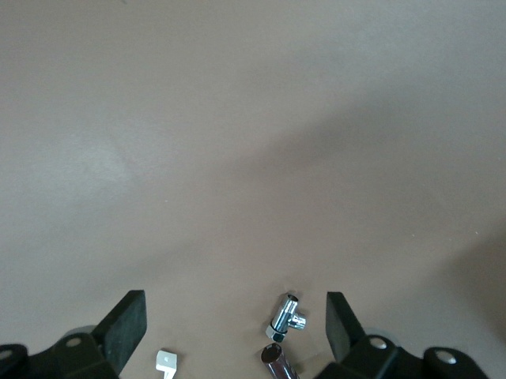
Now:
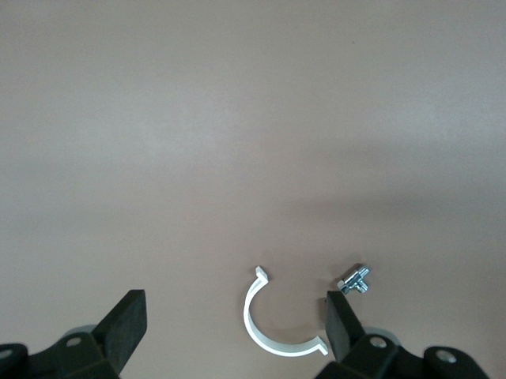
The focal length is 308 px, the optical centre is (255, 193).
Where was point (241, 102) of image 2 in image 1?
[13, 157]
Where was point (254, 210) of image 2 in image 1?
[116, 288]
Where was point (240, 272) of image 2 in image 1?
[142, 364]
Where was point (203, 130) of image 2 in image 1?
out of view
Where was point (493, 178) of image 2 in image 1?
[408, 114]
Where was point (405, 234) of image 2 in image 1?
[325, 235]
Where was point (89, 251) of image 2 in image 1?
out of view
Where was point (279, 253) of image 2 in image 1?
[178, 324]
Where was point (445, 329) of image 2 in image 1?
[423, 320]
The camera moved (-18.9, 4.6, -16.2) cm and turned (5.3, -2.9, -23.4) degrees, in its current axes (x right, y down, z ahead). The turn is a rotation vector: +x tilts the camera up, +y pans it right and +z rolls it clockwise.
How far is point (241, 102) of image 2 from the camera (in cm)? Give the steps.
In image 1: (13, 157)
Lens distortion: small
Without the rotation = (13, 157) rotated by (-5.3, 2.9, 23.4) degrees = (68, 101)
Parallax in x = 68 - 241 = -173 px
Pixels from centre = 68 - 255 = -187 px
Depth = (focal length · move right - pixels from centre · move ahead) / parallax = (308 · (-18.9) - (-187) · (-16.2)) / (-173) = (-5821.2 - 3029.4) / (-173) = -8850.6 / (-173) = 51.2 cm
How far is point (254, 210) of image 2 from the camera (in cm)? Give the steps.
In image 1: (116, 288)
Lens distortion: small
Without the rotation = (116, 288) rotated by (-5.3, 2.9, 23.4) degrees = (99, 256)
Parallax in x = 99 - 254 = -155 px
Pixels from centre = 99 - 255 = -156 px
Depth = (focal length · move right - pixels from centre · move ahead) / parallax = (308 · (-18.9) - (-156) · (-16.2)) / (-155) = (-5821.2 - 2527.2) / (-155) = -8348.4 / (-155) = 53.9 cm
